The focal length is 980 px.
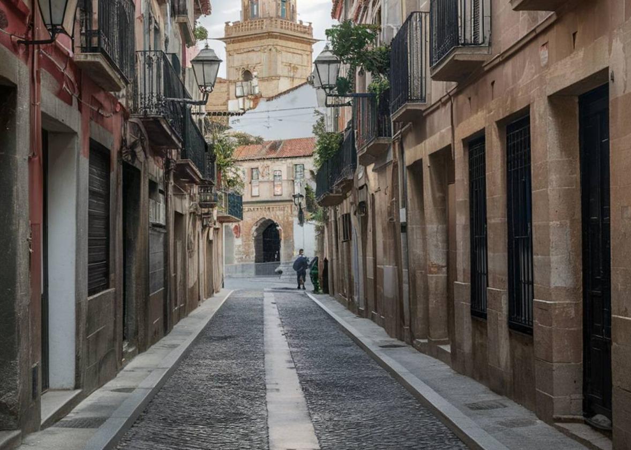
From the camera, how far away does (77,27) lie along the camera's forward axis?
32.2 ft

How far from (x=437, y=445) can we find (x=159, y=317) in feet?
33.1

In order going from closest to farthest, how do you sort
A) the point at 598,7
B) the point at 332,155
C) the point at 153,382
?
the point at 598,7 < the point at 153,382 < the point at 332,155

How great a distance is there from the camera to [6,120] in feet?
24.2

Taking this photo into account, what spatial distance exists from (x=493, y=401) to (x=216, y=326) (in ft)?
42.2

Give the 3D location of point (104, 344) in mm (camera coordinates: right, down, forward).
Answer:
(-2440, 1379, 11273)

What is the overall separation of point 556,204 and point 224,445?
3426mm

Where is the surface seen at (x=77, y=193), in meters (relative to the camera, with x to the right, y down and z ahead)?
(-2.37, -0.32, 9.73)

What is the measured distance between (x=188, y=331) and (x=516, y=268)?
10.7 meters

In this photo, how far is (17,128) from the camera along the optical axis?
24.3 ft

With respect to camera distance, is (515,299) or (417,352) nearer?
(515,299)

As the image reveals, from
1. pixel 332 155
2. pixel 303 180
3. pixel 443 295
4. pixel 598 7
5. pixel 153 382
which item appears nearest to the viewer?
pixel 598 7

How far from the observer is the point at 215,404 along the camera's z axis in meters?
10.4

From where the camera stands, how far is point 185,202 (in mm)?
23641

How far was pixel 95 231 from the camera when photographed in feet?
36.7

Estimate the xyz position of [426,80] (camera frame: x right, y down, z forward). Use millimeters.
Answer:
(1614, -2100, 14180)

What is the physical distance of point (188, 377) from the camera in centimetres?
1267

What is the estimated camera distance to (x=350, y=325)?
20.2m

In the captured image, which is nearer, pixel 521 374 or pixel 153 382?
pixel 521 374

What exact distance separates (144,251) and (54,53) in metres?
6.48

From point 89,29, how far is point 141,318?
6158 millimetres

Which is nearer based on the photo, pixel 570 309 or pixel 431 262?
pixel 570 309

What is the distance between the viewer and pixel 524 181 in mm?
9383
